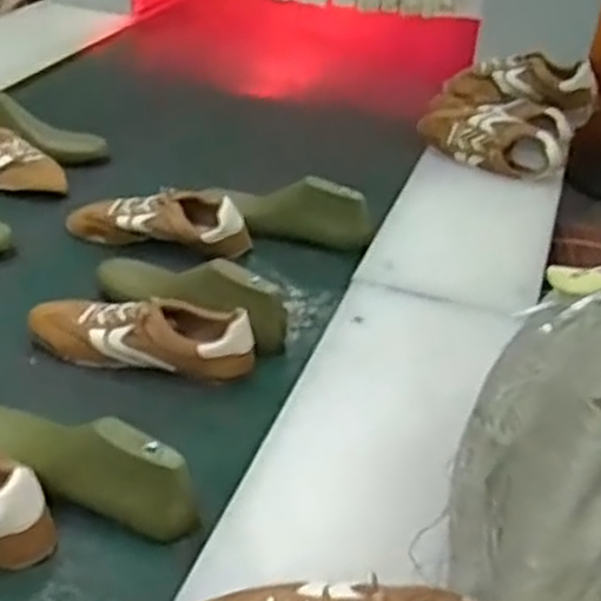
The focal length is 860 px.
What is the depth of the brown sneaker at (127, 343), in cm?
103.3
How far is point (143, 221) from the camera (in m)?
1.230
